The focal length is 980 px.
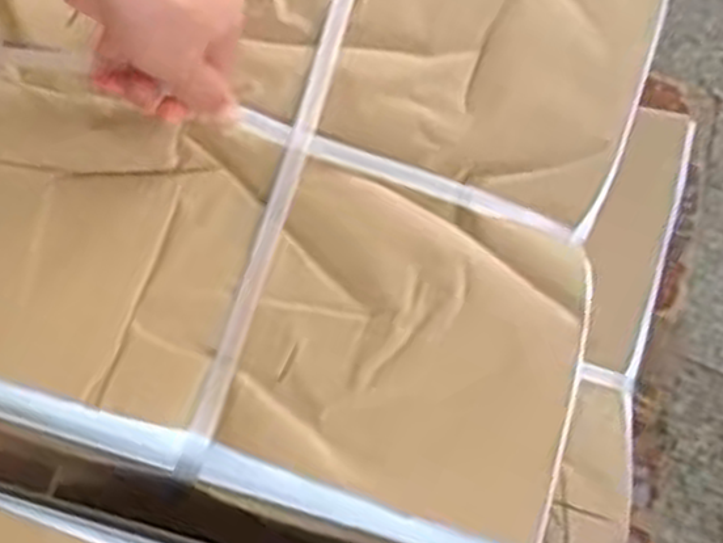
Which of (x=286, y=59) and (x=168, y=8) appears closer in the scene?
(x=168, y=8)

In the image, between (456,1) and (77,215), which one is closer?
(77,215)

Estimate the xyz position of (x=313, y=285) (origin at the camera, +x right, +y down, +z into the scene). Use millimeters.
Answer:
(-26, 7, 517)

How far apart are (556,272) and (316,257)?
0.433 feet

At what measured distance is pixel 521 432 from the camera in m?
0.50

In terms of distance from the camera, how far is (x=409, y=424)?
0.50 m

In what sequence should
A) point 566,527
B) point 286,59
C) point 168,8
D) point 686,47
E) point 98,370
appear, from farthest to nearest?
point 686,47 → point 566,527 → point 286,59 → point 98,370 → point 168,8

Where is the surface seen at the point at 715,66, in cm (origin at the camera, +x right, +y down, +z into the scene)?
(39.1, -23.1, 113.9)

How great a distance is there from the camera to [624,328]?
2.417 feet

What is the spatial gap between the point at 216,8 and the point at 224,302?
0.15 metres

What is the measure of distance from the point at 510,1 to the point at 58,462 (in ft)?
1.28

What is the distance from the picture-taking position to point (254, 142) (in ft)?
1.72

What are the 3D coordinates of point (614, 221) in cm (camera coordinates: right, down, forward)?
(18.4, -3.9, 74.9)

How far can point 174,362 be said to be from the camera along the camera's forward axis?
499mm

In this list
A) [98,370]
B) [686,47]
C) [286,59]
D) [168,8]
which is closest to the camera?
[168,8]

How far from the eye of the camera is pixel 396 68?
1.807ft

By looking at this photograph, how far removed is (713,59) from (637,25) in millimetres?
614

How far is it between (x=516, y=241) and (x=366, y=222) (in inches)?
3.34

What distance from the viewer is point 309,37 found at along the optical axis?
1.811ft

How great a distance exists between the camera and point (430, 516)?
0.50 meters

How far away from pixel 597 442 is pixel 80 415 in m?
0.38

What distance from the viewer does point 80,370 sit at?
0.49 metres

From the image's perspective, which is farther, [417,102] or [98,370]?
[417,102]
